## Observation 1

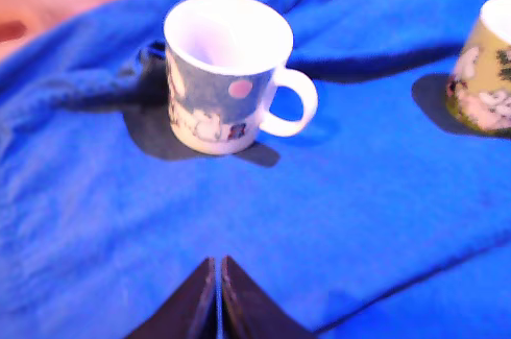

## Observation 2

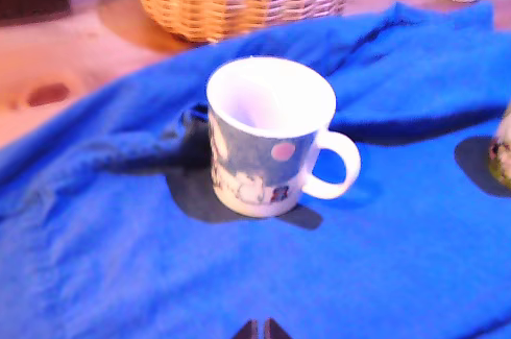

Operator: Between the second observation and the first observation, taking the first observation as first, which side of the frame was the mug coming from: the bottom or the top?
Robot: The top
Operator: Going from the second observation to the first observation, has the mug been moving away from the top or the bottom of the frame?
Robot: The bottom
